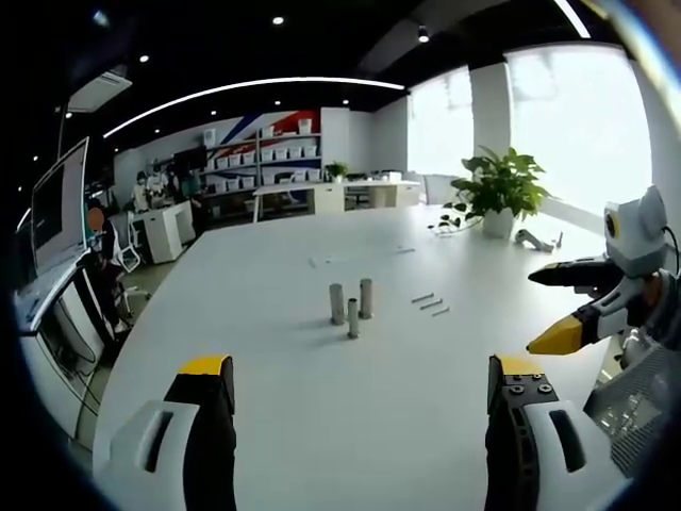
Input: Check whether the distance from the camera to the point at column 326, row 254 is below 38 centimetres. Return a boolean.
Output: False
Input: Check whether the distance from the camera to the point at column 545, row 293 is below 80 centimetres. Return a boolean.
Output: True
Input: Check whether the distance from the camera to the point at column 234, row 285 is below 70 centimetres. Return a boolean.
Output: True
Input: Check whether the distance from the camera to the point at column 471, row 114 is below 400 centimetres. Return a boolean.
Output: True
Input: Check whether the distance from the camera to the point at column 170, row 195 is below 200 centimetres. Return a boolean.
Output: False
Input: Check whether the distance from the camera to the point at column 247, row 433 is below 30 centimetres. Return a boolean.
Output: True
